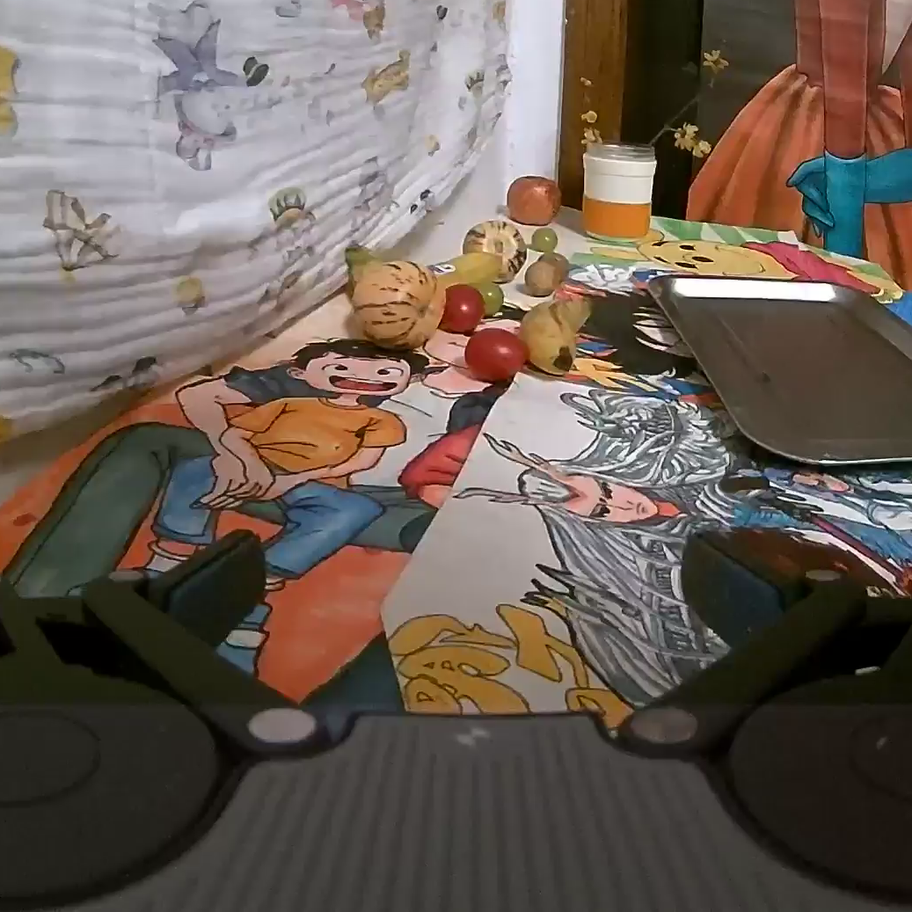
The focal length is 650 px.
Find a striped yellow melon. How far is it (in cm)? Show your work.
Position in the image: (396, 298)
Edge pixels: (353, 305), (443, 305)
Size in pixels = 443 - 353 = 90 px
Actual size ~ 5.4 cm
Distance = focal length * actual size / size in pixels = 650 * 5.4 / 90 = 39.0 cm
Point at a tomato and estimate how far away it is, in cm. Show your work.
Position in the image: (493, 353)
Edge pixels: (473, 334), (515, 374)
Size in pixels = sqrt((515 - 473)**2 + (374 - 334)**2) = 58 px
Actual size ~ 3.1 cm
Distance = focal length * actual size / size in pixels = 650 * 3.1 / 58 = 34.7 cm
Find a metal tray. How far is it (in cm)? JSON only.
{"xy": [816, 374], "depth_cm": 38.5}
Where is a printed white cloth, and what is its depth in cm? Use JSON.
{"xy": [107, 48], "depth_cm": 19.1}
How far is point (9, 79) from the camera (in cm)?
15.7
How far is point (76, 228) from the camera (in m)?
0.202
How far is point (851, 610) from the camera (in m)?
0.075
